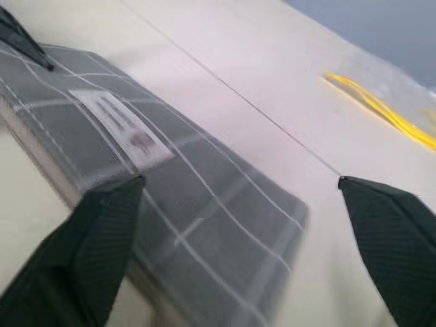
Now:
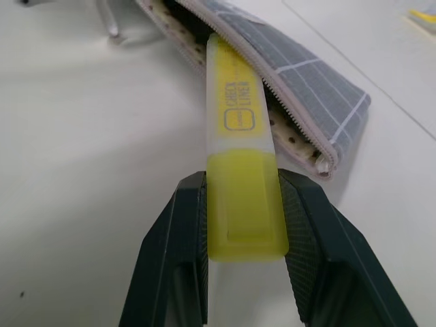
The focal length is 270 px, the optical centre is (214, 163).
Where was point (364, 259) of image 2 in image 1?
on the gripper
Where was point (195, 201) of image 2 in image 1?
on the gripper
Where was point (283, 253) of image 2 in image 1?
on the gripper
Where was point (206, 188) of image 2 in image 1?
on the gripper
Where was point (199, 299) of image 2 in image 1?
on the gripper
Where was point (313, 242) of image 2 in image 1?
on the gripper
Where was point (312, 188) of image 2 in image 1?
on the gripper
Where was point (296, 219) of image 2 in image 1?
on the gripper
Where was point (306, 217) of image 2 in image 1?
on the gripper
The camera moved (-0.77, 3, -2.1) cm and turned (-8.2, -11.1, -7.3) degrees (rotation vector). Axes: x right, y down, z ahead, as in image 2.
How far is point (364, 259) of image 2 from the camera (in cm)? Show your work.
In image 1: it moves with the camera, so can't triangulate
Estimated depth ≈ 6.0 cm
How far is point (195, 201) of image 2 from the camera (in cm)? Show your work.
In image 1: it moves with the camera, so can't triangulate
Estimated depth ≈ 7.3 cm
